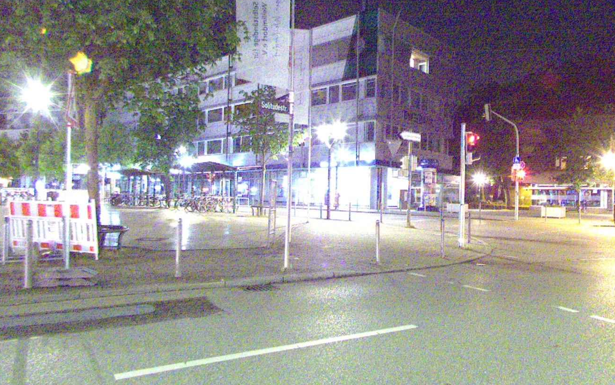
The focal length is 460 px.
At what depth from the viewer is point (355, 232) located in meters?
15.3

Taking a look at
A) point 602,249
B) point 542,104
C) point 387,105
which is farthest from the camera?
point 542,104

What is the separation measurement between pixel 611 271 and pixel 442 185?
1610 inches

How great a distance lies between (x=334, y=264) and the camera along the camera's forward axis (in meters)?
8.92

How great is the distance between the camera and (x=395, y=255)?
1051 centimetres

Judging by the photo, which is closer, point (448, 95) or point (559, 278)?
point (559, 278)

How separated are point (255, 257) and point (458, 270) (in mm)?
4023

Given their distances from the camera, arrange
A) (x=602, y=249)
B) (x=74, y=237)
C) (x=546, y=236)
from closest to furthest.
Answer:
(x=74, y=237) < (x=602, y=249) < (x=546, y=236)

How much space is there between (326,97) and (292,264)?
34731 millimetres

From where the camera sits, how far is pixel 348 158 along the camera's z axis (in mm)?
39307

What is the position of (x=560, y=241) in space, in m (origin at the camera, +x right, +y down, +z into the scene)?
(8.18, 1.51, 14.60)

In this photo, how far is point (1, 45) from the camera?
8.41 meters

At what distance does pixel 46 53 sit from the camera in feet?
29.7

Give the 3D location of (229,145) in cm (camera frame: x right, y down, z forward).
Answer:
(-862, -502, 5200)

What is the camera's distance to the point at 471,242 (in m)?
13.3

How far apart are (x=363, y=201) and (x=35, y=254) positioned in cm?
3297

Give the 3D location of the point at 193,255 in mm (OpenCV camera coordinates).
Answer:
(-2239, 1195, 9263)

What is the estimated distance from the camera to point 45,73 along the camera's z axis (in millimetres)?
9684

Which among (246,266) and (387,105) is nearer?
(246,266)

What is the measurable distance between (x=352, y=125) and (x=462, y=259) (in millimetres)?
30879

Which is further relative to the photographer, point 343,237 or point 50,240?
point 343,237

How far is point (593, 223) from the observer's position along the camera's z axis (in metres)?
22.8

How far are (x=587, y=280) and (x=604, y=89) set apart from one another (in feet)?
216
